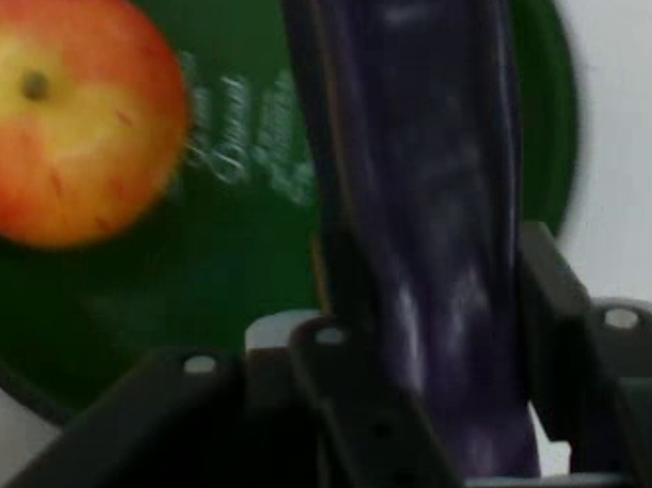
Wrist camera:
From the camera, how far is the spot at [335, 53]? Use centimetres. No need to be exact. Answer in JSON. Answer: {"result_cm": 19}
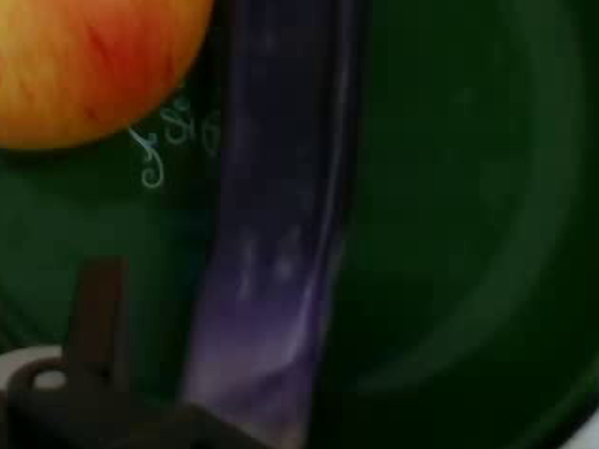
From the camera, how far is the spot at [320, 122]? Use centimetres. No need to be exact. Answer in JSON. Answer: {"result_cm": 26}
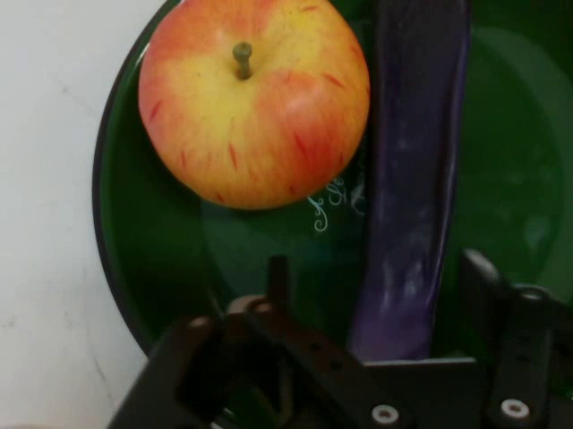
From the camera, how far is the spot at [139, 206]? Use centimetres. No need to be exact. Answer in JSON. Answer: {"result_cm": 23}
